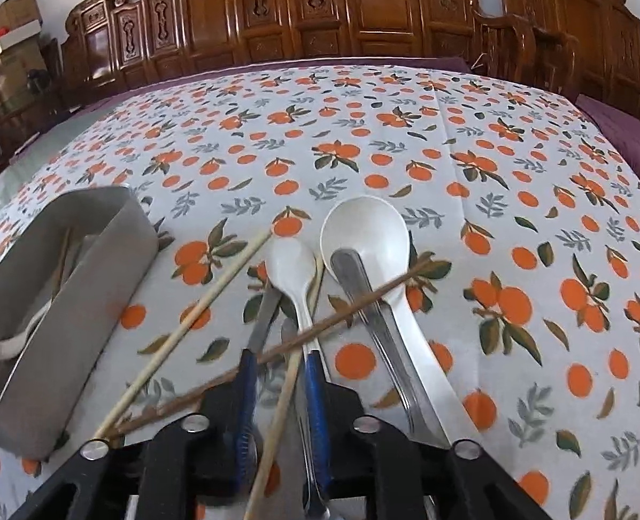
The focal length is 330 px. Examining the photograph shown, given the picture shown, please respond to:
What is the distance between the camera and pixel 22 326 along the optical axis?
194 mm

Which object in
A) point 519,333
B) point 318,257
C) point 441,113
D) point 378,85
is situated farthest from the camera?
point 378,85

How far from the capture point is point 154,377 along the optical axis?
16.5 centimetres

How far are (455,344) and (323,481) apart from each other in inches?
4.94

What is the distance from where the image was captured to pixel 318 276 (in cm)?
20.2

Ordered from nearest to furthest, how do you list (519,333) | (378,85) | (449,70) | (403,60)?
(519,333)
(378,85)
(449,70)
(403,60)

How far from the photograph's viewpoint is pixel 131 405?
0.501 ft

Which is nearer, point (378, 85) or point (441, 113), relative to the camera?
point (441, 113)

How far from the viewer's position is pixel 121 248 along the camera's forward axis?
0.195m

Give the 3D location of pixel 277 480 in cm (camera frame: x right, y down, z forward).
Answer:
(-1.7, 10.1, 12.6)

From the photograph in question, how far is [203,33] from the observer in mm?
1110

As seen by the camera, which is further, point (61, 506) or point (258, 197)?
point (258, 197)

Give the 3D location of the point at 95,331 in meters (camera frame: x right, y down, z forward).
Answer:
(-0.143, 0.045, 0.173)

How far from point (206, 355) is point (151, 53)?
1630 millimetres

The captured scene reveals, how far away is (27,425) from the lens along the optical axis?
0.363 feet

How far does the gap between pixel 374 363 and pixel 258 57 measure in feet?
4.378

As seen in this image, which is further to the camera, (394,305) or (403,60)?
(403,60)

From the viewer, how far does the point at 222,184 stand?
296 millimetres

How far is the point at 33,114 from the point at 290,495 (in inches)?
82.25

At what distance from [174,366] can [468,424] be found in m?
0.159

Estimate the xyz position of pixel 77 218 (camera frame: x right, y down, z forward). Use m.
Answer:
(-0.226, -0.044, 0.247)

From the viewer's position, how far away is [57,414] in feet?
0.441

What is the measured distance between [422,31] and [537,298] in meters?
1.167
